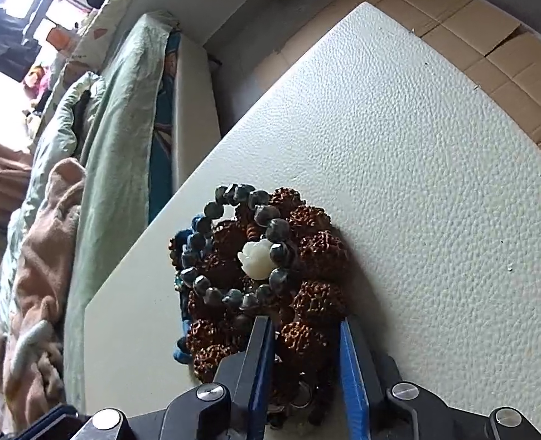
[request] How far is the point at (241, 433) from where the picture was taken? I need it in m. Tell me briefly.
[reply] The range from the camera to the point at (241, 433) is 0.067 m.
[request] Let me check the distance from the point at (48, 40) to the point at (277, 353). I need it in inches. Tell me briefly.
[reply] A string stretched from the point at (48, 40) to the point at (277, 353) would measure 77.7 in.
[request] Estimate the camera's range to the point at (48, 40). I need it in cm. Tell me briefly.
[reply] Measured from the camera, the point at (48, 40) is 134.1 cm away.
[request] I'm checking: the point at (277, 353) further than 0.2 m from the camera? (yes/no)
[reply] no
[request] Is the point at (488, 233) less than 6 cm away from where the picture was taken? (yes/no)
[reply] no
